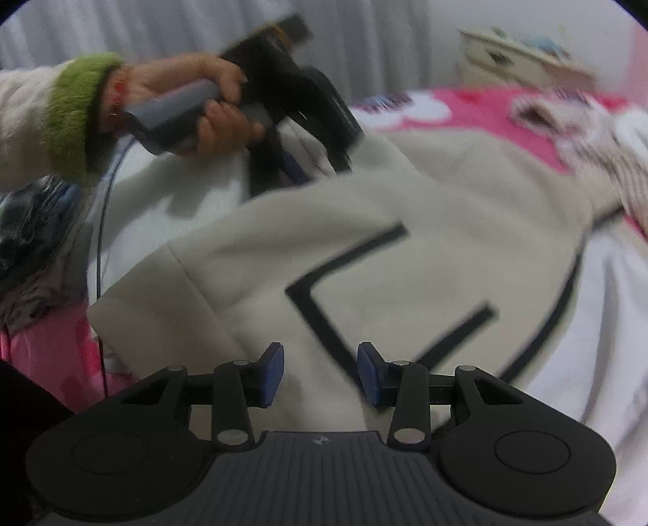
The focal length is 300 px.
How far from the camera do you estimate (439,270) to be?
24.0 cm

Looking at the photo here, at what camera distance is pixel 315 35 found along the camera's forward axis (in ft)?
3.03

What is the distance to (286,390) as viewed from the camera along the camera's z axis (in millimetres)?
194

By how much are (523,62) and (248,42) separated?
3.793 ft

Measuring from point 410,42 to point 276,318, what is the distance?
137.3cm

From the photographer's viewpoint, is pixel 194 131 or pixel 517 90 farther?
pixel 517 90

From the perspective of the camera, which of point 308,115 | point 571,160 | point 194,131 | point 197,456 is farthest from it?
point 571,160

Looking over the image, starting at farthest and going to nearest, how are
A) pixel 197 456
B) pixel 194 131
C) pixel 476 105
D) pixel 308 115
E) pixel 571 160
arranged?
pixel 476 105, pixel 571 160, pixel 308 115, pixel 194 131, pixel 197 456

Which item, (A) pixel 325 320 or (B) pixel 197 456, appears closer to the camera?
(B) pixel 197 456

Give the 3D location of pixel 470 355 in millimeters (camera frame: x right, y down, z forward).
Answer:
(105, 54, 193)

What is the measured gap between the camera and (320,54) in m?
0.99

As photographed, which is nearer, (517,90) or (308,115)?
(308,115)

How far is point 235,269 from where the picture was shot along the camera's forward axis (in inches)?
8.61

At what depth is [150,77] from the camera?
16.2 cm

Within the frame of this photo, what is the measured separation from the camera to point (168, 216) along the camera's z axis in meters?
0.24

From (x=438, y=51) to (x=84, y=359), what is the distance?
1.65m

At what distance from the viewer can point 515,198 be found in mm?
271

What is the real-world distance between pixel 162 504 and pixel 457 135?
1.341ft

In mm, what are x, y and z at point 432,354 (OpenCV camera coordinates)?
(77, 53, 199)

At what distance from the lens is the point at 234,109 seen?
0.20m

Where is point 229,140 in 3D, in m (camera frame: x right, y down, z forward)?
(-0.071, -0.107, 0.212)

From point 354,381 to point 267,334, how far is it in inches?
2.67

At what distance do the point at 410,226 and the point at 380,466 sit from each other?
237 mm
